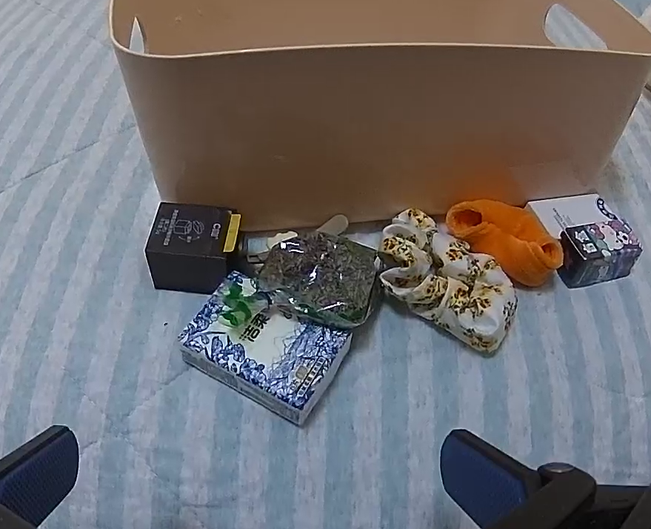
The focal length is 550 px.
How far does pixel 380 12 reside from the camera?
1.213 feet

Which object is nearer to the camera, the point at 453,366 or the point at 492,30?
the point at 453,366

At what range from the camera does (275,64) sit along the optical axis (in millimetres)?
200

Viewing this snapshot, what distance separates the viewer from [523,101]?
0.751 ft

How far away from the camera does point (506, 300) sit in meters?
0.243

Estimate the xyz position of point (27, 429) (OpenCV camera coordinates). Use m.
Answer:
(-0.127, 0.070, 0.205)

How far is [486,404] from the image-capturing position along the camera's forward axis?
23.1 centimetres

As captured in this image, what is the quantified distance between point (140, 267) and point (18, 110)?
20.0cm

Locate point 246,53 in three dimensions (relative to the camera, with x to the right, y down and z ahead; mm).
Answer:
(-28, -79, 194)

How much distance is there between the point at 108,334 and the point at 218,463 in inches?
3.24

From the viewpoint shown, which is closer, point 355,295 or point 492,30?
point 355,295

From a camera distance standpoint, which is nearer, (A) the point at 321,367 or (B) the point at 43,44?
(A) the point at 321,367

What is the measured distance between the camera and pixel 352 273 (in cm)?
23.9

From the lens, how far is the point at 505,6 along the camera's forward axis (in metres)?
0.345

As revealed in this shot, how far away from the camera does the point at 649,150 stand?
371 millimetres

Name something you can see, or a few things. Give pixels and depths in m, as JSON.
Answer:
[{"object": "cartoon-printed box", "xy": [593, 242], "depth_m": 0.267}, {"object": "blue-and-white patterned box", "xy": [264, 356], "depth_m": 0.221}, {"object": "tan plastic bin", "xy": [378, 128], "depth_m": 0.232}, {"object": "orange sock", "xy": [509, 242], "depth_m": 0.257}, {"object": "floral scrunchie", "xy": [446, 276], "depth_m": 0.249}, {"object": "black box", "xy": [186, 254], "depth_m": 0.236}]

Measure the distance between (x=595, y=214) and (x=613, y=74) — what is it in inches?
3.33

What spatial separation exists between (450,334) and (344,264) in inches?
2.40
